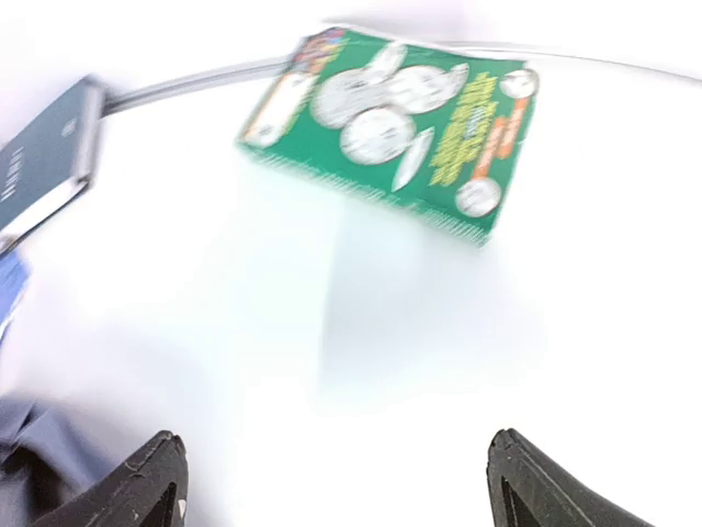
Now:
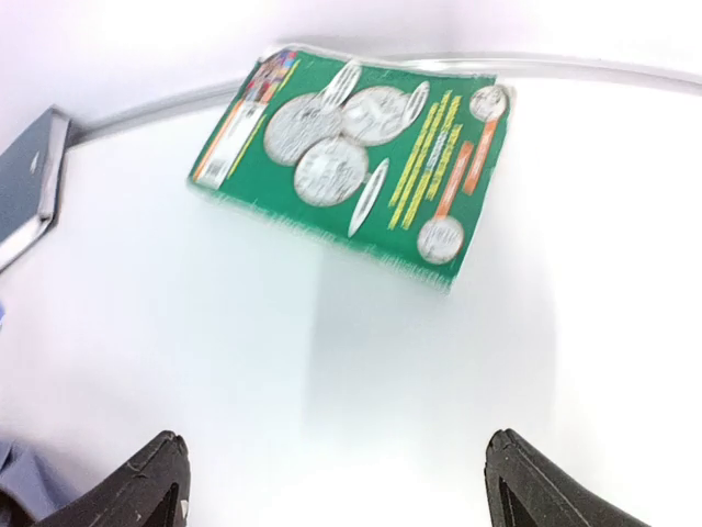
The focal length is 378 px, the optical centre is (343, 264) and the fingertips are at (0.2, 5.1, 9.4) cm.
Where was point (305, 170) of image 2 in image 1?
[354, 134]
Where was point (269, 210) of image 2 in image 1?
[320, 169]
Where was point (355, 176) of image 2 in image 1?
[402, 140]
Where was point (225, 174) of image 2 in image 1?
[275, 136]
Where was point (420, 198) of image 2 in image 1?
[460, 161]
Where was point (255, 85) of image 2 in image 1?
[303, 58]
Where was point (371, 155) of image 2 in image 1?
[417, 123]
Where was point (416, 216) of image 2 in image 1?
[456, 176]
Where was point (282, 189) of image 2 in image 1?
[330, 150]
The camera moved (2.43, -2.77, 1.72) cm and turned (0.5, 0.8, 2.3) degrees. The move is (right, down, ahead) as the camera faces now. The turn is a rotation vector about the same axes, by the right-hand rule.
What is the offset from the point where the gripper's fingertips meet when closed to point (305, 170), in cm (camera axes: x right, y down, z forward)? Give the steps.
In image 1: (354, 134)
Lens distortion: small
Without the rotation = (354, 134) rotated by (-0.5, -0.8, -2.3) degrees = (344, 137)
Shift in x = 344 - 305 = 39 px
Pixels from centre = 344 - 343 = 1 px
Depth = (focal length × move right - pixels from centre × move ahead) / shift = (378 × 2.43 - 1 × 1.72) / 39 = (918.54 - 1.72) / 39 = 916.82 / 39 = 23.5 cm
Right of the camera ≈ -2.4 cm
Down from the camera ≈ -6.0 cm
From the fingertips = (right, down, depth) - fingertips = (-2.4, -6.0, 23.5) - (0.2, 5.1, 9.4) = (-2.6, -11.1, 14.1) cm
Is that point where the fingertips would close? no
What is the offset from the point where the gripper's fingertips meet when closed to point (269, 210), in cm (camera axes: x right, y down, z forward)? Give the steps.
In image 1: (320, 169)
Lens distortion: small
Without the rotation = (320, 169) rotated by (-0.5, -0.8, -2.3) degrees = (311, 174)
Shift in x = 311 - 269 = 42 px
Pixels from centre = 311 - 343 = -32 px
Depth = (focal length × move right - pixels from centre × move ahead) / shift = (378 × 2.43 - (-32) × 1.72) / 42 = (918.54 - (-55.04)) / 42 = 973.58 / 42 = 23.2 cm
Right of the camera = (x - centre x) × depth / focal length = (269 - 343) × 23.2 / 378 = -4.5 cm
Down from the camera = (y - centre y) × depth / focal length = (210 - 264) × 23.2 / 378 = -3.3 cm
From the fingertips = (right, down, depth) - fingertips = (-4.5, -3.3, 23.2) - (0.2, 5.1, 9.4) = (-4.7, -8.4, 13.8) cm
Is that point where the fingertips would close? no
